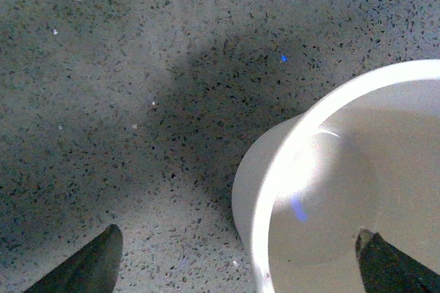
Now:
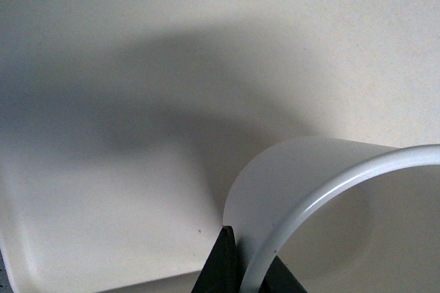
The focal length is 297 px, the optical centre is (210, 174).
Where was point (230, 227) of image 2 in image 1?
on the gripper
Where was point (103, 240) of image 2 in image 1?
out of view
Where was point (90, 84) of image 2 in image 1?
out of view
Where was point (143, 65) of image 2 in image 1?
out of view
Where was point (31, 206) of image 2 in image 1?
out of view
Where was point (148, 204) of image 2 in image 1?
out of view
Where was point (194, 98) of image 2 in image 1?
out of view
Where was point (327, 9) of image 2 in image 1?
out of view
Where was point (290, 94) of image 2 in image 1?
out of view
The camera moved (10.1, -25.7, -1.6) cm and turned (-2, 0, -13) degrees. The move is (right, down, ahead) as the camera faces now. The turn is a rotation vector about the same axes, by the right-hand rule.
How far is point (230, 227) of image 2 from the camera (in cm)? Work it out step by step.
In image 1: it moves with the camera, so can't triangulate
Depth ≈ 9.9 cm
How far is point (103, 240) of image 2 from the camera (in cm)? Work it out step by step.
In image 1: out of view, so can't triangulate
Depth ≈ 16.3 cm
